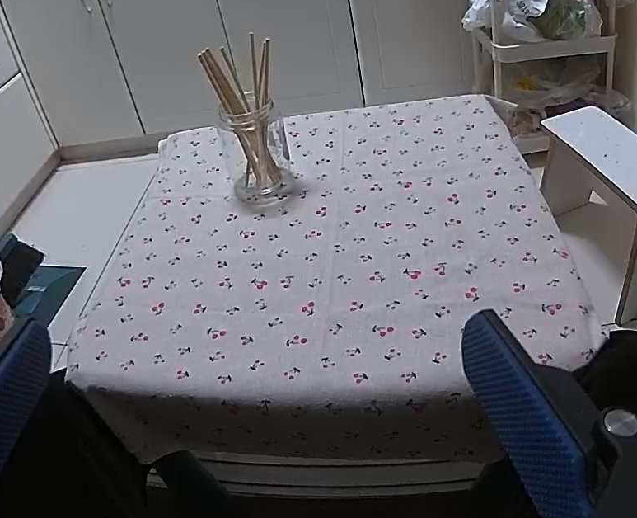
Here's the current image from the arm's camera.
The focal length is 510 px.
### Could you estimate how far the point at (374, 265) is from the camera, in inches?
20.9 in

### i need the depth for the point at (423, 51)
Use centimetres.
135.5 cm

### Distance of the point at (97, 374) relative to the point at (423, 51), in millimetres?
1254 mm

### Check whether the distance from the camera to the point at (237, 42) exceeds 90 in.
no

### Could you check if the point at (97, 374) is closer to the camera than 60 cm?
yes

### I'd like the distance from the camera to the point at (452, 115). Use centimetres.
72.0 cm

